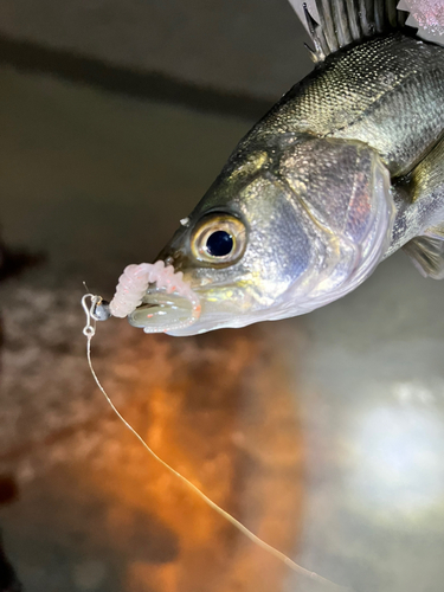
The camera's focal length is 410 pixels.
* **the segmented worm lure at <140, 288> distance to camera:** 12 cm
